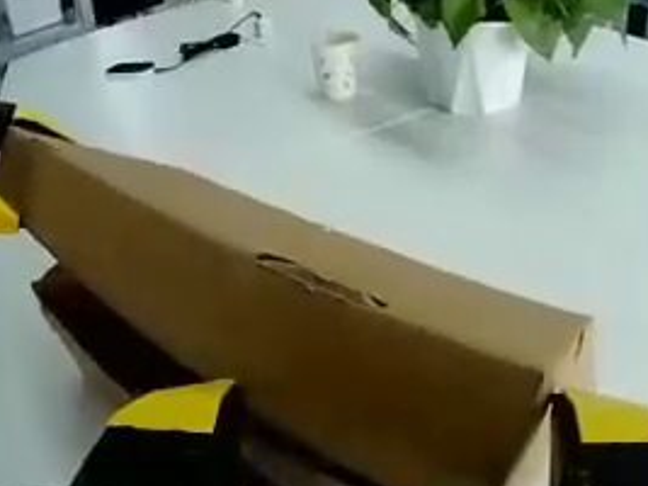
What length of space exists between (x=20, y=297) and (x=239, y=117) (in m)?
0.387

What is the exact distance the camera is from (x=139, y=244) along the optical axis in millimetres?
165

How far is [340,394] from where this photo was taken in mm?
117

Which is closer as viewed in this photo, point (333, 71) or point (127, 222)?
point (127, 222)

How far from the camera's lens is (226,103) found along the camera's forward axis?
73.0 cm

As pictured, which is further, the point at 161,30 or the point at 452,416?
the point at 161,30

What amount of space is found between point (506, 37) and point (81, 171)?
0.514 metres

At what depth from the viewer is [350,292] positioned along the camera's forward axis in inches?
4.86

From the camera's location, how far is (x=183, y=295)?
0.150m

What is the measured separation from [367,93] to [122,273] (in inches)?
23.35

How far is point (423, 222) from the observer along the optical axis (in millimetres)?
453

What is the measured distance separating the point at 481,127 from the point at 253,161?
277 millimetres

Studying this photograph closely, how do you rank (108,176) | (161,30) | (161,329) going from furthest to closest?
(161,30) → (108,176) → (161,329)

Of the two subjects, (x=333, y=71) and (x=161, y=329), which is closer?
(x=161, y=329)

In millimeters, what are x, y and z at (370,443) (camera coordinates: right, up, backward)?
(9, -47, -112)

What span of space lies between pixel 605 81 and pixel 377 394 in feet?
2.480

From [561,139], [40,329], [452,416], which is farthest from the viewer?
[561,139]

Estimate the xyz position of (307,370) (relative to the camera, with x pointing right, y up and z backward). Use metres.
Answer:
(-0.005, -0.031, -0.122)

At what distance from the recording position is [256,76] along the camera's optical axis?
2.655 ft

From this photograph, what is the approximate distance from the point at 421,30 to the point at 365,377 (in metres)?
0.556

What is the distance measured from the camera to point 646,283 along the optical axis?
1.143 feet

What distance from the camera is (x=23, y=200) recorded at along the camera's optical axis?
21.9 centimetres

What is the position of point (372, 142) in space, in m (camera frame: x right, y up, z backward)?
(0.056, 0.117, -0.585)
